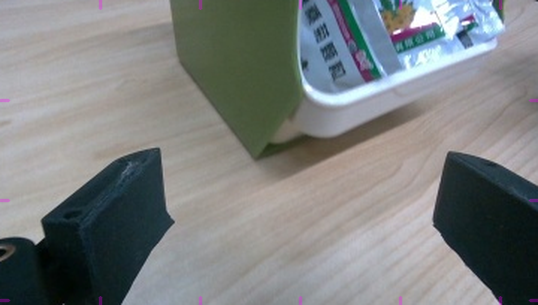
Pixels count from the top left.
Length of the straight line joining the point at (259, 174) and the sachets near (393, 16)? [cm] ~10.5 cm
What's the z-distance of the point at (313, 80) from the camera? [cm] The camera is 15.2 cm from the point at (313, 80).
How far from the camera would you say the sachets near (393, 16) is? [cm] About 15.8 cm from the camera.
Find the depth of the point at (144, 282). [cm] That's 13.6 cm.
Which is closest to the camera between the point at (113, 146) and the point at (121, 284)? That's the point at (121, 284).
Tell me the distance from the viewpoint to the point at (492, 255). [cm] The camera is 7.0 cm from the point at (492, 255).
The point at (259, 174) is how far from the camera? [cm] Approximately 18.0 cm.
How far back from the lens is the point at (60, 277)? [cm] Somewhere near 6.3 cm.
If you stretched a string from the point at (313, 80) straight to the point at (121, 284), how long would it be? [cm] About 11.4 cm apart.
